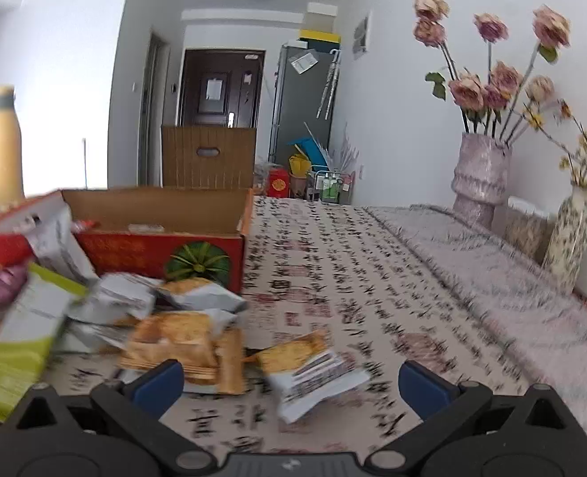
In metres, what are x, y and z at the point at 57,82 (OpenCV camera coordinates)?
(-2.100, -1.507, 2.186)

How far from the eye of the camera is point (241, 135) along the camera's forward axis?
4.288 ft

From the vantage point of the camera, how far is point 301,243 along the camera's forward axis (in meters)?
0.490

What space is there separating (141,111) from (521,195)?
3572 millimetres

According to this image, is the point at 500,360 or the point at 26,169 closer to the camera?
the point at 500,360

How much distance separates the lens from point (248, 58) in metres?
4.291

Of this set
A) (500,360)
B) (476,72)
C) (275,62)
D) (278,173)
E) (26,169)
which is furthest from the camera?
(275,62)

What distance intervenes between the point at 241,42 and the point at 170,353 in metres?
4.997

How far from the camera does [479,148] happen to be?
616 mm

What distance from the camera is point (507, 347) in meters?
0.261

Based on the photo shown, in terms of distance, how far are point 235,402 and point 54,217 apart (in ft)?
0.721

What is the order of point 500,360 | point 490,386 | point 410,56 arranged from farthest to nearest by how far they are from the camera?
point 410,56 → point 500,360 → point 490,386

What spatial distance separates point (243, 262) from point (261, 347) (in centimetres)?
7.3

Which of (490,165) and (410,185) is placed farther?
(410,185)

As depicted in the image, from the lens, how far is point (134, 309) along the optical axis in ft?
0.710

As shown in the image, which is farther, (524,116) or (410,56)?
(410,56)

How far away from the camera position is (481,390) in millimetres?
73

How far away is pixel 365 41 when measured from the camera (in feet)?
6.489

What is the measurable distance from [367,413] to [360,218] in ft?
1.779

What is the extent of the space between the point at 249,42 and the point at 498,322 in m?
4.939

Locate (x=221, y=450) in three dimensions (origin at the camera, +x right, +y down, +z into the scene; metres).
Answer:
(-0.039, 0.113, 0.149)

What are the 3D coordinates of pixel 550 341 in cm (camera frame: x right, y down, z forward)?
(28.7, 10.1, 27.1)

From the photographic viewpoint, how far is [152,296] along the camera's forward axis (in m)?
0.233
